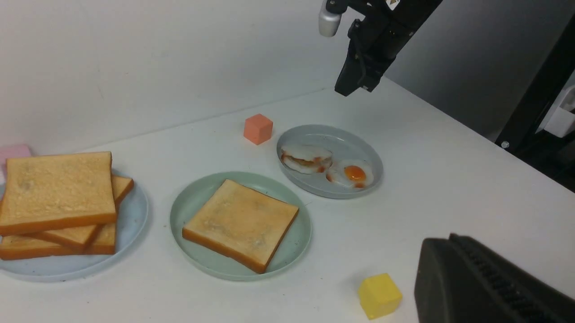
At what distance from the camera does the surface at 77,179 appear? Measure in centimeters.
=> approximately 50.8 centimeters
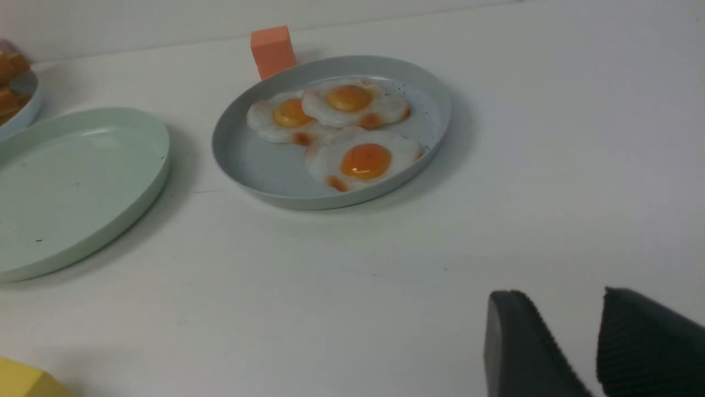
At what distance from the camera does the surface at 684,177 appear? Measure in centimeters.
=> approximately 31.8 centimeters
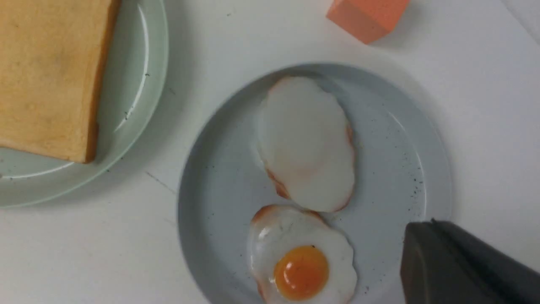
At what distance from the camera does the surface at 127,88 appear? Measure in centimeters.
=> approximately 23.3 centimeters
